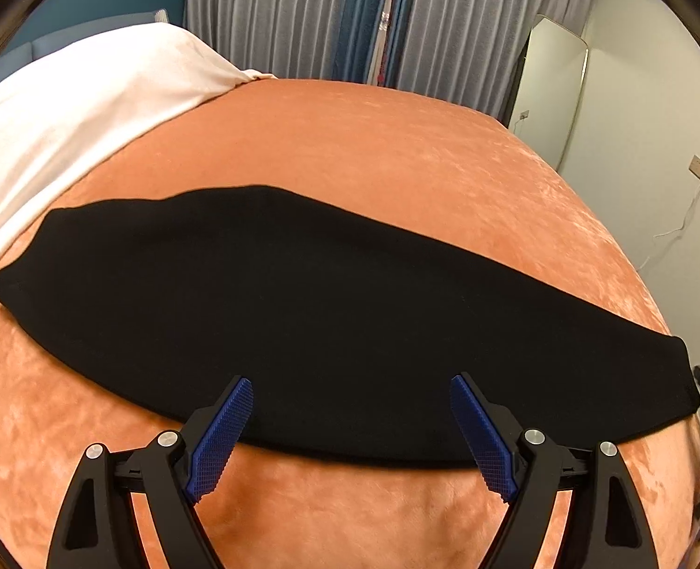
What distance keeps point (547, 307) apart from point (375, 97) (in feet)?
3.39

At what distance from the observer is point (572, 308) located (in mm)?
247

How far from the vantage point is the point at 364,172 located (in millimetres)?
404

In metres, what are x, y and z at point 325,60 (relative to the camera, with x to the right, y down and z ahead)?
(-0.167, -1.526, 1.519)

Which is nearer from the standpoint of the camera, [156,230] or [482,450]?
[482,450]

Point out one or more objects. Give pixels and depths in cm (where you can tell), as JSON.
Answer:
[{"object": "white blanket", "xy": [70, 110]}, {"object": "orange bedspread", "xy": [398, 142], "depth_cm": 53.2}, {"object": "orange bed", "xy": [374, 142], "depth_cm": 51.2}, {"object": "black pants", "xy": [331, 310], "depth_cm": 21.0}]

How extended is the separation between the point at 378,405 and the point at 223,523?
0.390 feet

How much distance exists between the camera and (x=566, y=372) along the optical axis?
193mm

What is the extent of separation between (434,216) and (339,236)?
0.14 m

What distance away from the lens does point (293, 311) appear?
0.673ft

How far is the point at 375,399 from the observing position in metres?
0.17

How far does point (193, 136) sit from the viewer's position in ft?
1.62

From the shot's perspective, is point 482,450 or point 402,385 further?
point 402,385

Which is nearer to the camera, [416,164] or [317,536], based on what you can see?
[317,536]

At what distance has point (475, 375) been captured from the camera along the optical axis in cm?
18.6

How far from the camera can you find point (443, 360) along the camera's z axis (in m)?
0.19

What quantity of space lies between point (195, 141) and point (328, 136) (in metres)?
0.27

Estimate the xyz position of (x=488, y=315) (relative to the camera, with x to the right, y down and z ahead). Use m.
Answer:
(0.118, 0.025, 0.225)
